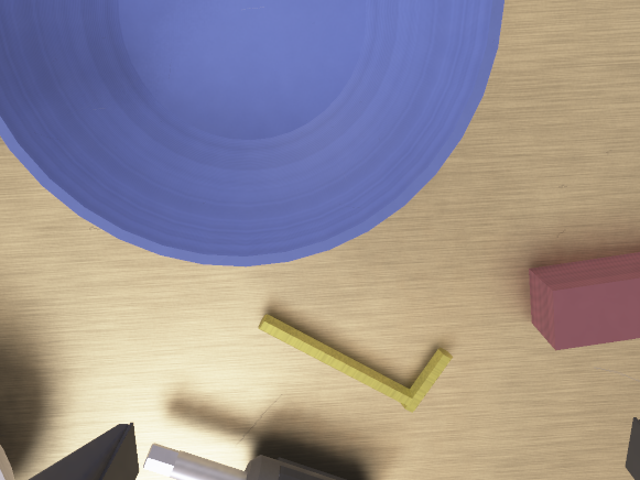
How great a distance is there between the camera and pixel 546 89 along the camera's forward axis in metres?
0.178

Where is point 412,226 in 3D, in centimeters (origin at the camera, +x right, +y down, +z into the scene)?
(3.2, -0.5, 19.1)

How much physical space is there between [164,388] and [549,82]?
170 mm

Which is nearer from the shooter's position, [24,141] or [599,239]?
[24,141]

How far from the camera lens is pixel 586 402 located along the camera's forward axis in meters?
0.211

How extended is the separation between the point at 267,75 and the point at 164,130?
36 millimetres

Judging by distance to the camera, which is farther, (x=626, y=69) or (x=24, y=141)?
(x=626, y=69)

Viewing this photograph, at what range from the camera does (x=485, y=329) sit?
202mm

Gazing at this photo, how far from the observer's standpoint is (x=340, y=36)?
0.169 m

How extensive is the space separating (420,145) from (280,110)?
48mm

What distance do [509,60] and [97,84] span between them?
0.126 meters

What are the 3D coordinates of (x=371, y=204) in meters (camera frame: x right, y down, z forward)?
(0.014, -0.010, 0.156)

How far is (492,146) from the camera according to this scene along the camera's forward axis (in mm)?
183

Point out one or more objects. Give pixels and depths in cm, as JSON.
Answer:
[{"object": "block", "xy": [607, 298], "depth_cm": 17.7}, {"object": "hex key", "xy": [358, 369], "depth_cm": 20.0}, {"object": "bowl", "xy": [235, 96], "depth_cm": 17.4}]

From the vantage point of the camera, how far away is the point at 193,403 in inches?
8.25

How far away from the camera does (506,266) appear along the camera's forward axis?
195mm

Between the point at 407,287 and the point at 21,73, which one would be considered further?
the point at 407,287

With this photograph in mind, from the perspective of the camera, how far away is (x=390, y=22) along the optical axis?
6.46 inches
